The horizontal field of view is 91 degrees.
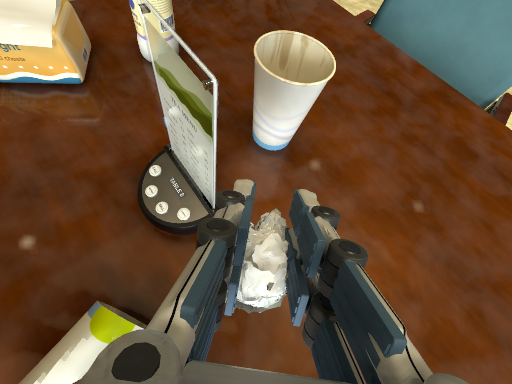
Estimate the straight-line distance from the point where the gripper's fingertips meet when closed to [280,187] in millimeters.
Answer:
195

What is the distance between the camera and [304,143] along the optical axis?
381 mm

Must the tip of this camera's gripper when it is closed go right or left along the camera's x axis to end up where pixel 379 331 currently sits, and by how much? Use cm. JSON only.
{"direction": "right", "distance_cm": 2.4}

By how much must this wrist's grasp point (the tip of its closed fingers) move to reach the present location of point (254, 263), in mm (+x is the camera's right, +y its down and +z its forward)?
(-9, 18, 0)

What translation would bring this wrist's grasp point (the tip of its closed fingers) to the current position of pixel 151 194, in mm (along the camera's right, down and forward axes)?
(-122, -22, 126)

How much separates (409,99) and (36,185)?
1.959ft

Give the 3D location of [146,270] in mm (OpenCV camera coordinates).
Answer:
(-116, 83, 264)

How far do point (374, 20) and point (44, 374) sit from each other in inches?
43.36

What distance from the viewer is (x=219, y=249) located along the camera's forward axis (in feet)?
0.271

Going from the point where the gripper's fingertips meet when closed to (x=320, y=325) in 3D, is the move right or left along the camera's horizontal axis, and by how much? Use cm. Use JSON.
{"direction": "right", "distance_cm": 1.8}

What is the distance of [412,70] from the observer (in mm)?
520

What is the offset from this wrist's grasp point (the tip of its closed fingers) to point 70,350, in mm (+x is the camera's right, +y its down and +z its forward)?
(-140, 89, 31)

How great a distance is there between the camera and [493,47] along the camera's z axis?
2.265 feet

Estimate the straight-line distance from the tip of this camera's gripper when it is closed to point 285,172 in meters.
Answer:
0.212

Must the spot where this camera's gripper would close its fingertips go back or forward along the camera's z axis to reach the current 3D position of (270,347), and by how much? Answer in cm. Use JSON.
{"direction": "forward", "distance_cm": 10.2}

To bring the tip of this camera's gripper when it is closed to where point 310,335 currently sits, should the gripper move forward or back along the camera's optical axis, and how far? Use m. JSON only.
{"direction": "back", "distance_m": 0.040}

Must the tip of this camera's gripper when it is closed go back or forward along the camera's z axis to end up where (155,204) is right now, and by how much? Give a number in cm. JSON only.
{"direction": "forward", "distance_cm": 12.6}

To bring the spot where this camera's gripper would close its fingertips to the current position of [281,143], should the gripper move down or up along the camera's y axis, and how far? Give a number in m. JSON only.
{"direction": "up", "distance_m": 0.092}

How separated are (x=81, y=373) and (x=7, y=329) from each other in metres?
0.110

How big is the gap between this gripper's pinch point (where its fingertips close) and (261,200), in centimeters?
17.7
